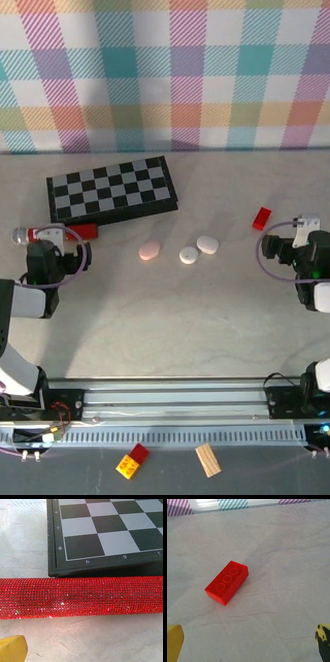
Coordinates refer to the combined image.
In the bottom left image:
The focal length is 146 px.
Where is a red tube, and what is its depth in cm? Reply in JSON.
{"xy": [78, 596], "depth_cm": 12.5}
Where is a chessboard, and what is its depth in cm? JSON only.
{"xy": [138, 528], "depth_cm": 18.6}
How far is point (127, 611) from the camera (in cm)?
13.5
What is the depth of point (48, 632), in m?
0.144
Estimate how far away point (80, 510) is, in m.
0.208
